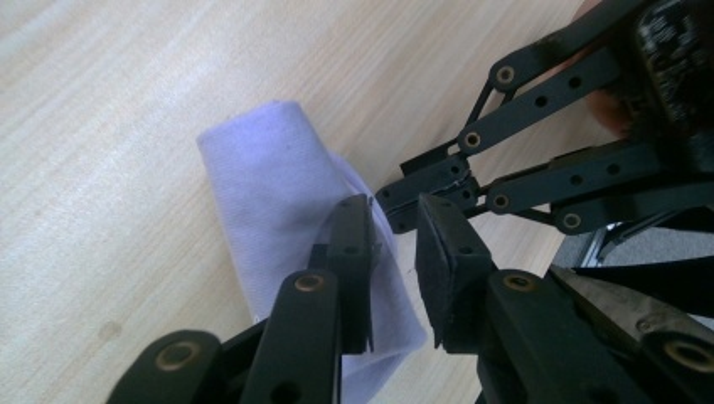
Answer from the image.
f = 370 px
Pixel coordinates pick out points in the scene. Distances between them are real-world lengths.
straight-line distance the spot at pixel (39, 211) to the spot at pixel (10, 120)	0.028m
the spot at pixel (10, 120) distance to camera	0.110m
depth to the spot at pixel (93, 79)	0.119m
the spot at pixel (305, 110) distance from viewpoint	0.146m
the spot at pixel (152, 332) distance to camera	0.124m
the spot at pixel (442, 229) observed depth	0.084m
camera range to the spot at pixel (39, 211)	0.112m
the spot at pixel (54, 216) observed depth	0.114m
